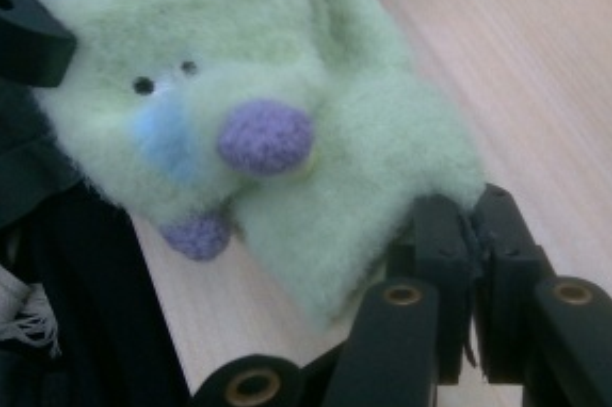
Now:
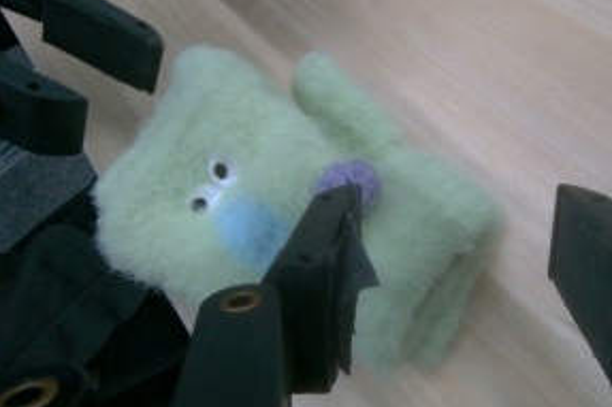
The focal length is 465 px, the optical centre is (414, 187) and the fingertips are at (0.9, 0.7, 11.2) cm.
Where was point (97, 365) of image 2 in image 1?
[18, 225]
